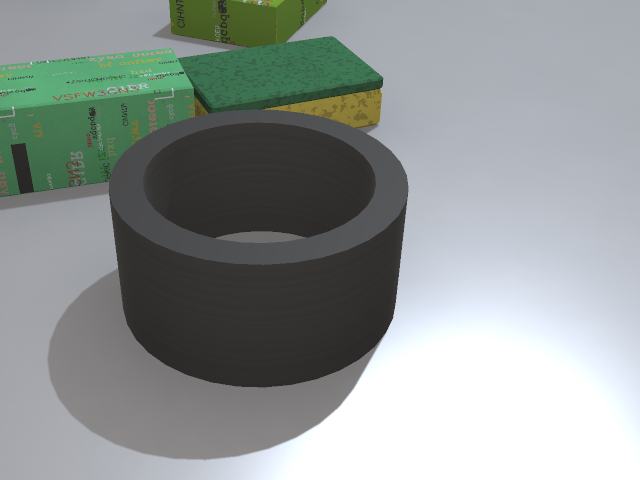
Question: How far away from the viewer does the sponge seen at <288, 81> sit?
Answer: 40 cm

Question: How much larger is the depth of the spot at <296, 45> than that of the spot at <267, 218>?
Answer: 9 cm

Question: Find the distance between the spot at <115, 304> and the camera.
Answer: 30 cm

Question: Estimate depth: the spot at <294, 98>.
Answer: 39 cm

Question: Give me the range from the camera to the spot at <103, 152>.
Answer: 36 cm

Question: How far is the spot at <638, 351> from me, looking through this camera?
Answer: 29 cm

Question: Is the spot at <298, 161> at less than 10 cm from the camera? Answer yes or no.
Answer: no

